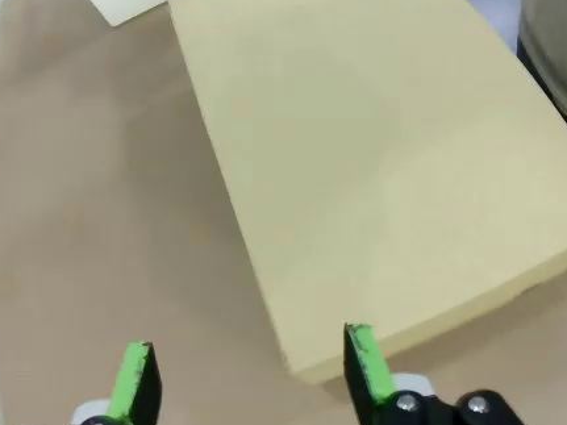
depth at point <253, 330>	14.8 inches
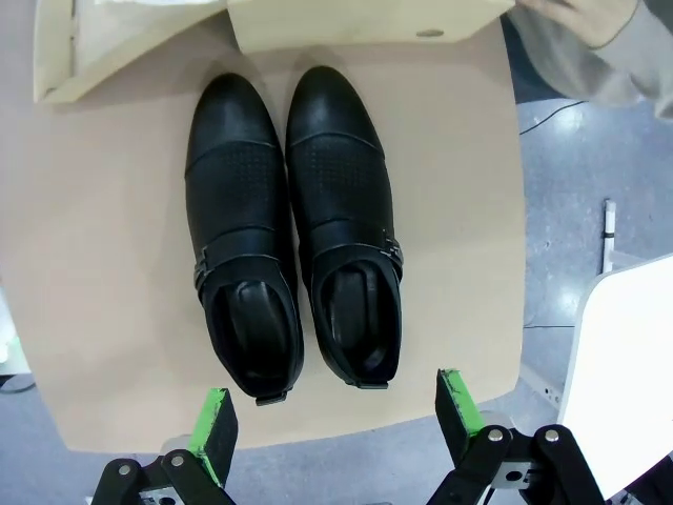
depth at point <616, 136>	53.0 inches
